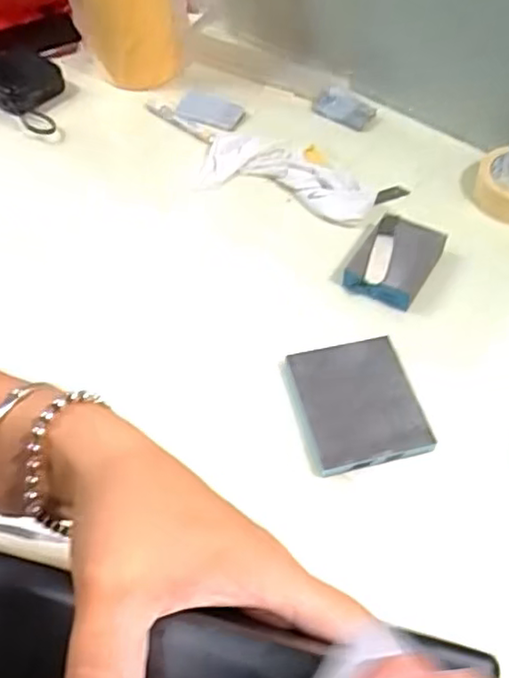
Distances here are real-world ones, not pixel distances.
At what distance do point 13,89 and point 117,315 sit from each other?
31.2 cm

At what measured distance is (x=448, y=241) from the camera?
646mm

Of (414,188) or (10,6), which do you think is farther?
(10,6)

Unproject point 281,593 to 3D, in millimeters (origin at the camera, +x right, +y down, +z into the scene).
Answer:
(9, 81, 199)

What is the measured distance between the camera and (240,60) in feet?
2.893

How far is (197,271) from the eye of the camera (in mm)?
712

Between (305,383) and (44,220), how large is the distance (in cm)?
41.0

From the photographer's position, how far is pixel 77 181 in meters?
0.781

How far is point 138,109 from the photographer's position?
0.826m

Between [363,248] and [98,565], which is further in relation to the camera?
[363,248]

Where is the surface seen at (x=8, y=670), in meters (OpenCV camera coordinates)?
(-0.077, 0.104, 0.199)

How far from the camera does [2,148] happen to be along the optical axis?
31.77 inches

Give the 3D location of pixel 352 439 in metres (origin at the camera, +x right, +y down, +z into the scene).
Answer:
(0.079, 0.080, 0.506)

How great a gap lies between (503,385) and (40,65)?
69.6 cm

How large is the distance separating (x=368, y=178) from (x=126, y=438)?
1.975 feet

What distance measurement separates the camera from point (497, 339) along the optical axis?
576 millimetres

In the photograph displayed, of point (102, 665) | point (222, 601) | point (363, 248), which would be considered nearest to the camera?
point (102, 665)

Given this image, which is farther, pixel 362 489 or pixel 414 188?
pixel 414 188

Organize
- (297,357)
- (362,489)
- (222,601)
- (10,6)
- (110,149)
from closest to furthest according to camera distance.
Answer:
(222,601)
(362,489)
(297,357)
(110,149)
(10,6)

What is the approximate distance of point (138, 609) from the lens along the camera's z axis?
179 mm

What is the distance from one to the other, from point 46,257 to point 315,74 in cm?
40.1

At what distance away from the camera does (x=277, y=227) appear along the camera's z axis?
69.3cm

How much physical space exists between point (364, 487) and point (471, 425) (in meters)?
0.104
